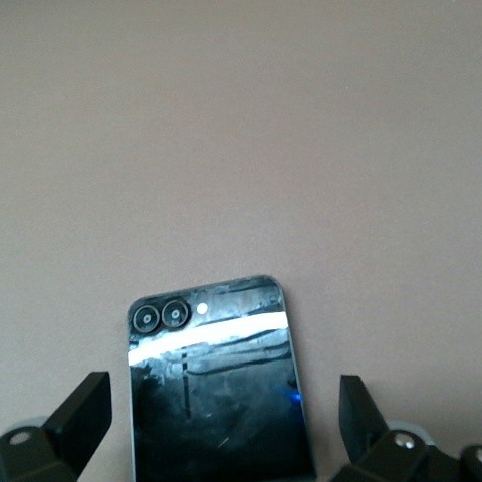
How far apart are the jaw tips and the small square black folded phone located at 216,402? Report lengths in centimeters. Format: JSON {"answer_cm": 0.9}
